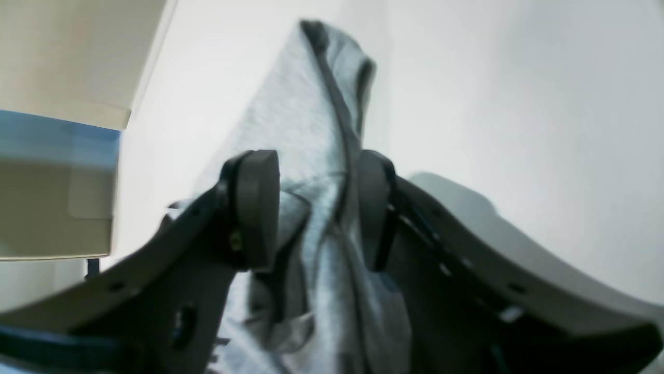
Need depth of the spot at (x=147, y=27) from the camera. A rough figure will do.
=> 20in.
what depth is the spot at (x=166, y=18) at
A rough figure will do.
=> 19in.
